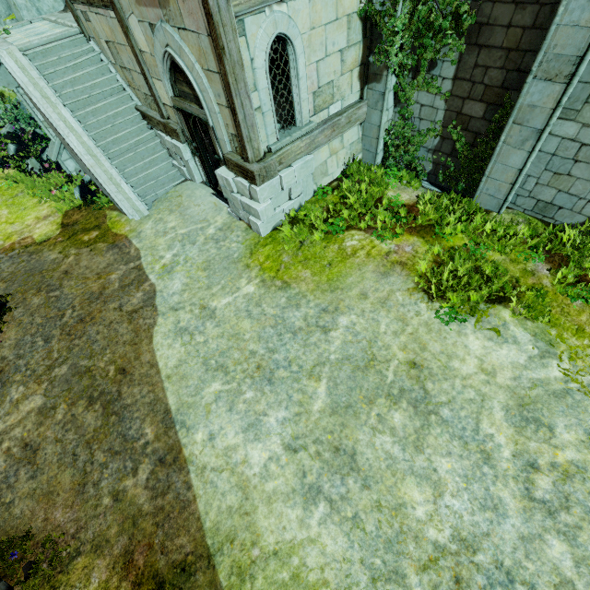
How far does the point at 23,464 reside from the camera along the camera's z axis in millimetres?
5508

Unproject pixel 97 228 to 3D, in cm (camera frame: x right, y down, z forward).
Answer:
(-633, -214, 945)

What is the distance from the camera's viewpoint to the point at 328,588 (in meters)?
3.95

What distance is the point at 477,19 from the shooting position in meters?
5.91

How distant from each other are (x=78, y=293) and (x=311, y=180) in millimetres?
6910

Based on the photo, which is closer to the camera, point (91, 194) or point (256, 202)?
point (256, 202)

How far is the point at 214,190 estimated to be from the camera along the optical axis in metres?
9.59

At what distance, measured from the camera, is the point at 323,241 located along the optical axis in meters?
7.52

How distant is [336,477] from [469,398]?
8.47ft

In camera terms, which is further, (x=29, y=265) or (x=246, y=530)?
(x=29, y=265)

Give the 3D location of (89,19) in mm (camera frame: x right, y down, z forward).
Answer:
(-6127, -8220, 8812)

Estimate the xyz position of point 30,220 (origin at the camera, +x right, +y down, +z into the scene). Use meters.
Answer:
(-9.09, -2.55, 10.16)

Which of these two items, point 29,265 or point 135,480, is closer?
point 135,480

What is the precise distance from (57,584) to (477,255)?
936cm

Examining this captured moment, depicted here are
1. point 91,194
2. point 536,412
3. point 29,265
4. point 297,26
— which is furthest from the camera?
point 91,194

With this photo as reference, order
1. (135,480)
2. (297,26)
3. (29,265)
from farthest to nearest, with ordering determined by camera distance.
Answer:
(29,265)
(297,26)
(135,480)

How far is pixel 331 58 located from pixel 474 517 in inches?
363

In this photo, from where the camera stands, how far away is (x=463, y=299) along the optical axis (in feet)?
18.5

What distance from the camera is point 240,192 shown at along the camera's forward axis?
24.9 feet

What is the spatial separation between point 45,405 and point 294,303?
5.56 metres

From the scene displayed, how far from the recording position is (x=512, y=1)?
544 centimetres

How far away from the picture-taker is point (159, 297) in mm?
7383

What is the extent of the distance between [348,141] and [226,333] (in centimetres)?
644
